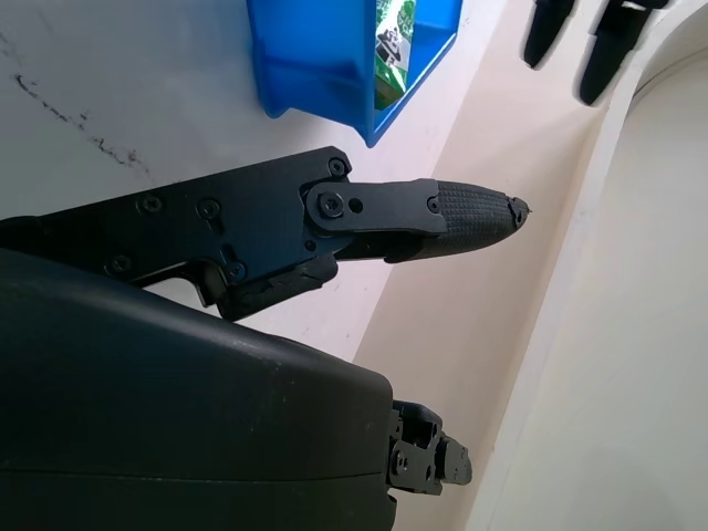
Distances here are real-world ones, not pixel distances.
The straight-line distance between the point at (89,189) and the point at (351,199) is 11 cm.
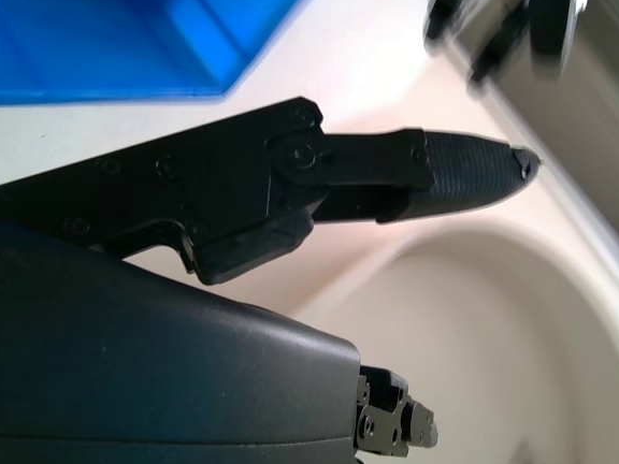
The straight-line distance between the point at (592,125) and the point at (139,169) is 141 cm.
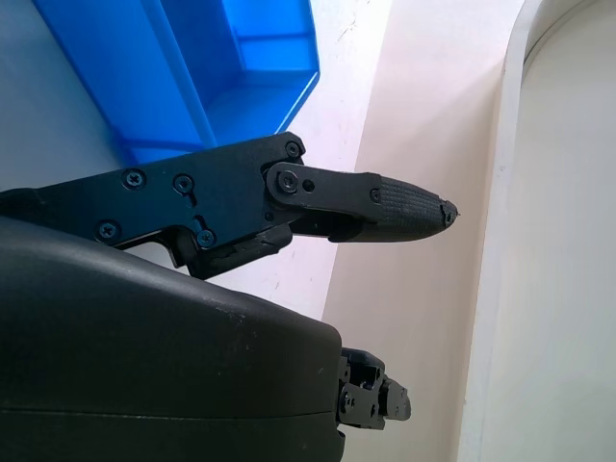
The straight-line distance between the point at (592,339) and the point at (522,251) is 17 cm.
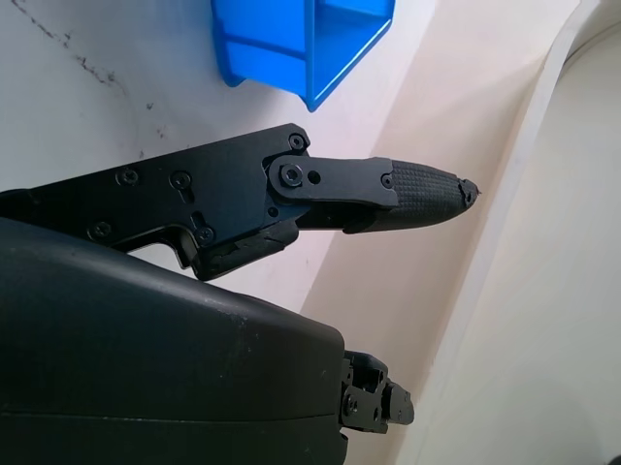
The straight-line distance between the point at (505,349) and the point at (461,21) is 61 cm.
